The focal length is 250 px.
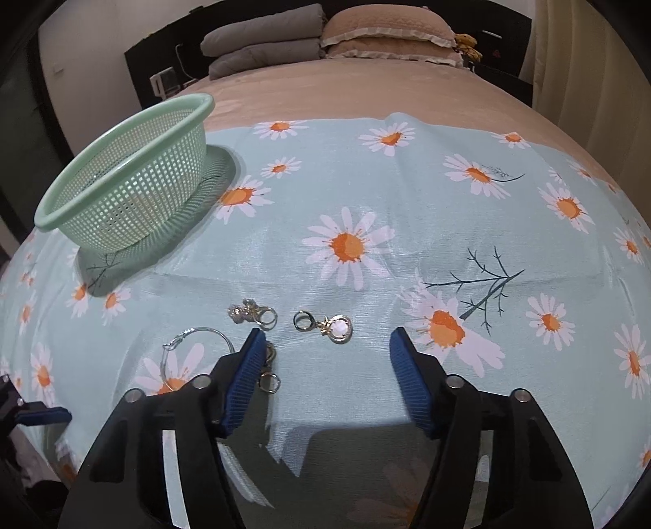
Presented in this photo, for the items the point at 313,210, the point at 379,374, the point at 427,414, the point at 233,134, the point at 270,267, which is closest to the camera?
the point at 427,414

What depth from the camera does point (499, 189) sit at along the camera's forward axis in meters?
0.16

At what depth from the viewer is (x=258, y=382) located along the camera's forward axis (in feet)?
0.35

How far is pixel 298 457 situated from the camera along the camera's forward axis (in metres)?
0.08

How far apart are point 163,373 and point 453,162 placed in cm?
25.9

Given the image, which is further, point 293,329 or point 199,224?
point 199,224

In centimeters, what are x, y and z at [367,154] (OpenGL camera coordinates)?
(3.9, 10.6, -20.9)

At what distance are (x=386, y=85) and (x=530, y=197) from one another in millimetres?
385

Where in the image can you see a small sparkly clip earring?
[252,313]

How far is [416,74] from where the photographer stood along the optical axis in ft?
1.65

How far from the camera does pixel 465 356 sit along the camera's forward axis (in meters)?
0.11

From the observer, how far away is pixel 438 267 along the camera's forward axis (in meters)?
0.14

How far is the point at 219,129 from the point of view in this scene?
29.2 cm

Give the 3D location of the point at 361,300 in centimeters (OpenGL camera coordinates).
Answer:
(1.9, -1.6, -13.1)

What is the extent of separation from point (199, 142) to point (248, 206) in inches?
2.98

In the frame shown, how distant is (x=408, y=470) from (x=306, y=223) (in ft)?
0.50

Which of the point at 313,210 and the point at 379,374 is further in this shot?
the point at 313,210

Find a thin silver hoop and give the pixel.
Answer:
(195, 349)

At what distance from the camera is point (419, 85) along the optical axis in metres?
0.40
